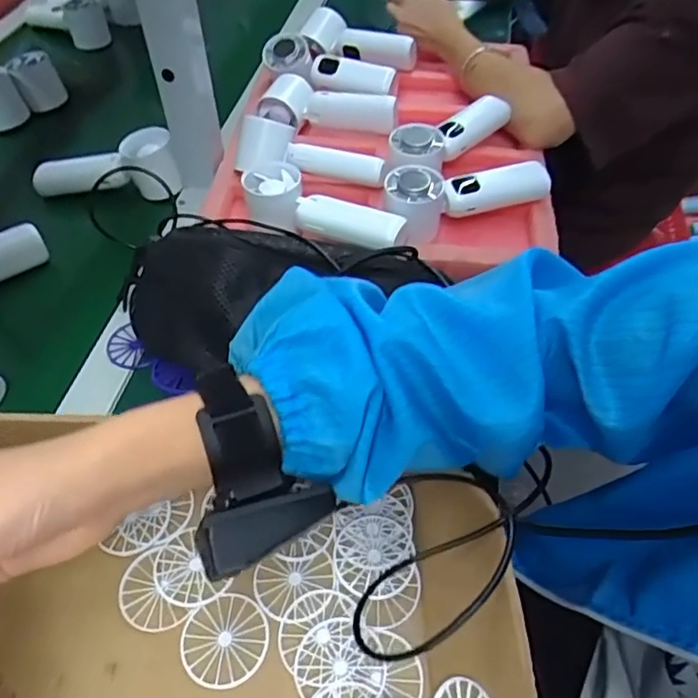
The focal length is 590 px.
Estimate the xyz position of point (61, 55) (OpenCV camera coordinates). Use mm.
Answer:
(-453, -462, 930)

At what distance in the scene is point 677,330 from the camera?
0.26m

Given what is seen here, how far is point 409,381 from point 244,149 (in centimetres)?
37.2

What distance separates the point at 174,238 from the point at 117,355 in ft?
0.36

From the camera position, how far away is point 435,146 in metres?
0.58

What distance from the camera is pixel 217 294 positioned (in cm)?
44.0

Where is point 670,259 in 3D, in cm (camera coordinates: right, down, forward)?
(16.2, -4.5, 29.8)

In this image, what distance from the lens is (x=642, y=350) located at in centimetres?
27.7

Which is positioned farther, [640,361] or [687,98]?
[687,98]

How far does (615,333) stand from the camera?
11.33 inches

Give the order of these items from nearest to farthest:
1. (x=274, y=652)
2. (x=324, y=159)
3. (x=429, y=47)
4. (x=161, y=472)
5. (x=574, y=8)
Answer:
(x=161, y=472)
(x=274, y=652)
(x=324, y=159)
(x=429, y=47)
(x=574, y=8)

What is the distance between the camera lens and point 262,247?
18.40 inches

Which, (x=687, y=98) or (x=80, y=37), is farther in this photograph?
(x=80, y=37)

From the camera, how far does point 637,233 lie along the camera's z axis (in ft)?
3.13

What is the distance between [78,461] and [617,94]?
0.62 metres

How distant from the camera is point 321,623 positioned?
0.35m

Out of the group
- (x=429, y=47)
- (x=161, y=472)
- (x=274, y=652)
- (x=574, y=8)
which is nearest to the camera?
(x=161, y=472)

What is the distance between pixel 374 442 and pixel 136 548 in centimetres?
19.1

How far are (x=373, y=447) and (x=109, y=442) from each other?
12.7 centimetres

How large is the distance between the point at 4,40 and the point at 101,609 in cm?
92.4

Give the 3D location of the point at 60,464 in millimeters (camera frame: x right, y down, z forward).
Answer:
(-128, 51, 261)

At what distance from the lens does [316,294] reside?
1.026 ft

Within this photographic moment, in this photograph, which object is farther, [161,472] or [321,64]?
[321,64]
